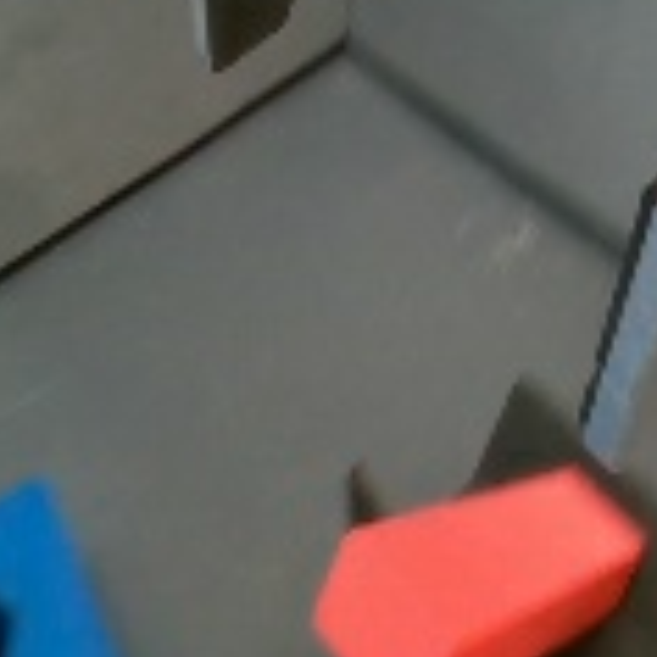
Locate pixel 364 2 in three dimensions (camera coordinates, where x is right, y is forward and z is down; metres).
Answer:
(0.025, 0.590, -0.164)

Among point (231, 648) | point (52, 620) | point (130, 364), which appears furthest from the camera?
point (130, 364)

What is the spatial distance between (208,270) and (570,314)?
196 millimetres

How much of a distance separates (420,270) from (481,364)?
0.06 metres

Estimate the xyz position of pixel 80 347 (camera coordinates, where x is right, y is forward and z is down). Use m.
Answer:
(-0.127, 0.454, 0.008)

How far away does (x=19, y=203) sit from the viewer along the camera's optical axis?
0.48 m

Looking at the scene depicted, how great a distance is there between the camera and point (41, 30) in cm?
49.6

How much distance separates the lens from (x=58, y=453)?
16.40 inches

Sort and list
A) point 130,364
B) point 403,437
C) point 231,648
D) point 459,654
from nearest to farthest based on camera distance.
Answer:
point 459,654, point 231,648, point 403,437, point 130,364

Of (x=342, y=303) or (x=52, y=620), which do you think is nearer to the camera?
(x=52, y=620)

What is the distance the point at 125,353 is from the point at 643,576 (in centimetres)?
26.3

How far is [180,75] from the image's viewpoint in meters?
0.54

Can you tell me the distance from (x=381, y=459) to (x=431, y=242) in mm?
121

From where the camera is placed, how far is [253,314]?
46.4 cm

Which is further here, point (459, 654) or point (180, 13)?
point (180, 13)

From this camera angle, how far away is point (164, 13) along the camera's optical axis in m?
0.53

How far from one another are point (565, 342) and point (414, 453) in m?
0.10

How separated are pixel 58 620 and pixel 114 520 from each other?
86mm

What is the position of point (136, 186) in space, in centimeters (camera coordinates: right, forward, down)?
(-11.4, 52.7, -6.3)

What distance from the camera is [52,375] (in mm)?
444

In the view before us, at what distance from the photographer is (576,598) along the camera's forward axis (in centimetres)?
29.3

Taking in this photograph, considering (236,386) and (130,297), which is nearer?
(236,386)

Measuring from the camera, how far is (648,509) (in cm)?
34.4
